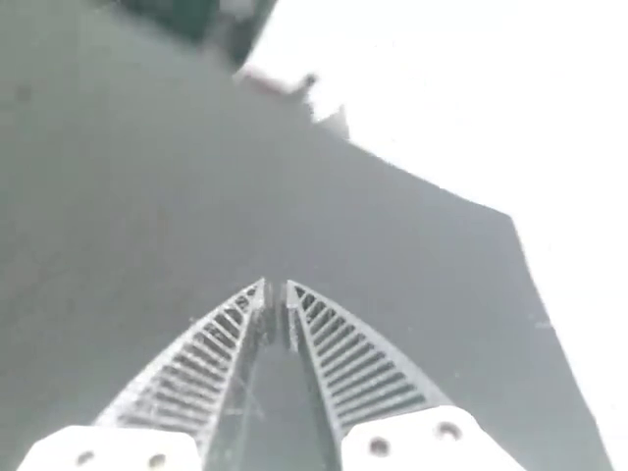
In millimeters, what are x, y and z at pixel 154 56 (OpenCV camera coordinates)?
(-144, -161, 418)

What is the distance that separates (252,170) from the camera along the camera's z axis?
0.392 metres

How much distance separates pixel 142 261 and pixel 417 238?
0.914 ft

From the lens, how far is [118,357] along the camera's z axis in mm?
241

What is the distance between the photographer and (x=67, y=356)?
9.02 inches

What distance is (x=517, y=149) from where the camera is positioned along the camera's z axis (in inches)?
37.50

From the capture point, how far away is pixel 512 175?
0.935 meters

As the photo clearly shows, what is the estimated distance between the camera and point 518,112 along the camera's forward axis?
38.23 inches

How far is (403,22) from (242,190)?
3.024 feet

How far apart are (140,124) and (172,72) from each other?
0.286 ft

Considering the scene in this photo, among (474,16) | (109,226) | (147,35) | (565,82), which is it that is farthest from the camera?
(474,16)

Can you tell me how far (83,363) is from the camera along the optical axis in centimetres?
23.1

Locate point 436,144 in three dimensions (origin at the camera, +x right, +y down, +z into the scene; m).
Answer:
(0.304, -0.200, 1.066)

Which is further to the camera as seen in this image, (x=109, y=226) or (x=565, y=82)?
(x=565, y=82)

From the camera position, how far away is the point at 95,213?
288mm

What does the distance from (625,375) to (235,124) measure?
0.593 metres

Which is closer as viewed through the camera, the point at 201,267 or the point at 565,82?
the point at 201,267

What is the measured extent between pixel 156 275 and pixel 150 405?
0.676 feet

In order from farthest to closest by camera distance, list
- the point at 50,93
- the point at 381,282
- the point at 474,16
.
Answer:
the point at 474,16 > the point at 381,282 > the point at 50,93

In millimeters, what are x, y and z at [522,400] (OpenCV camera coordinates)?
(185, 149, 388)

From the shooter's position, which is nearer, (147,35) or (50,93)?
(50,93)

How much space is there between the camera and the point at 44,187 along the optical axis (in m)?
0.280

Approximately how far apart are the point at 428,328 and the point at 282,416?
0.167 m
